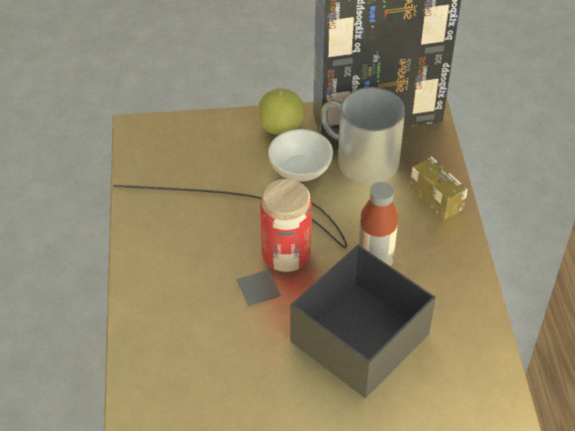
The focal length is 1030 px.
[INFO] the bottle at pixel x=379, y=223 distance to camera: 131 cm
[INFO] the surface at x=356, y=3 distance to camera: 139 cm
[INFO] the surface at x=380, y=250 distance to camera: 135 cm
